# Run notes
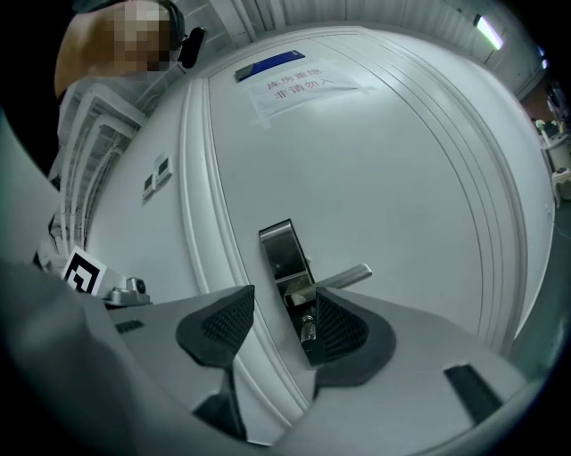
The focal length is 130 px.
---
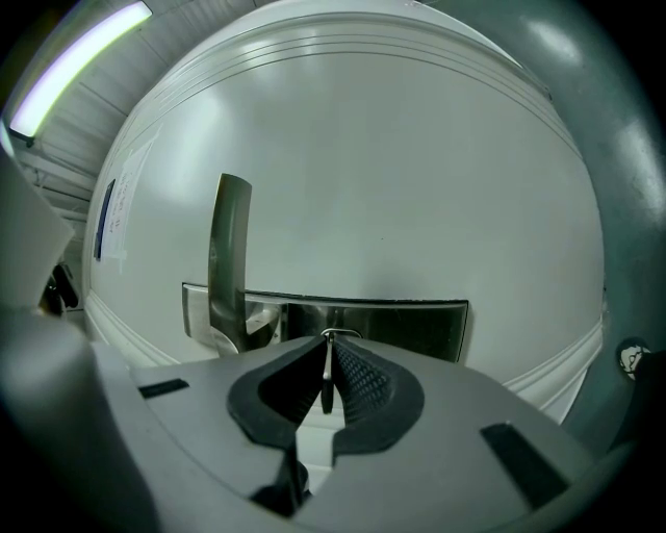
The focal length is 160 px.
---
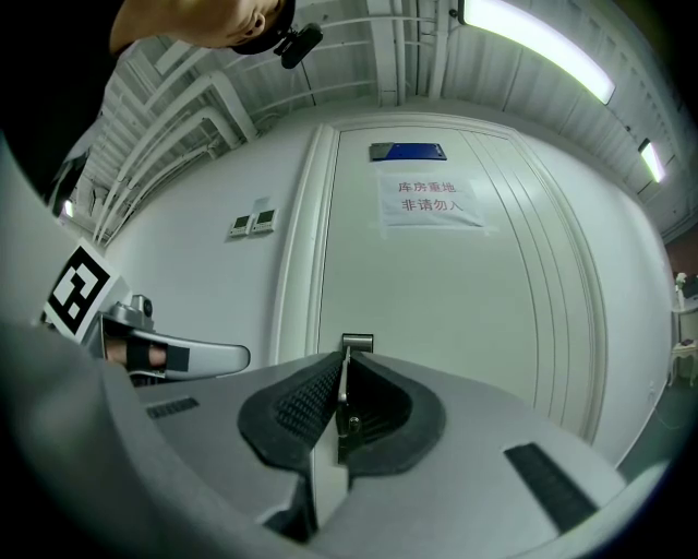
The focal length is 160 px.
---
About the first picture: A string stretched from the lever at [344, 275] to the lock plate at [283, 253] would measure 11.6 centimeters.
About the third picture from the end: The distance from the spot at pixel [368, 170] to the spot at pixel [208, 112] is 54.5 centimeters.
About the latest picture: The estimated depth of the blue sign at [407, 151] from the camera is 51.8 centimeters.
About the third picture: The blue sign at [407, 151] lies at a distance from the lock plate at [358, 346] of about 67.9 centimeters.
